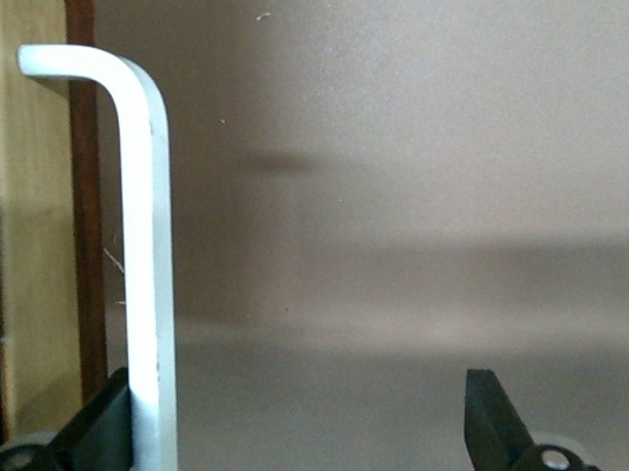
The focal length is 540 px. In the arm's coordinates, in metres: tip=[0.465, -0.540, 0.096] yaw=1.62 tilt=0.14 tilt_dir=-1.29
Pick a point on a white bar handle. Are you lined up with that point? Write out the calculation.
White bar handle: pixel (135, 94)
Where the gripper would land: (352, 278)
Gap right in the image ≈ -0.031 m
Gap up in the image ≈ 0.088 m
Image right, in the arm's axes = (cos(yaw), sin(yaw)) = (cos(1.62), sin(1.62)) = (-0.049, 0.999)
Image up, in the arm's axes = (-sin(yaw), cos(yaw)) = (-0.999, -0.049)
Move = gap right × image right + gap up × image up = -0.031 × (-0.049, 0.999) + 0.088 × (-0.999, -0.049) = (-0.086, -0.035) m
Goal = tip + move = (0.465, -0.540) + (-0.086, -0.035) = (0.379, -0.575) m
Length of the move = √((-0.086)² + (-0.035)²) = 0.093 m
Lined up (within 0.02 m)? 0.093 ≥ 0.02, so no
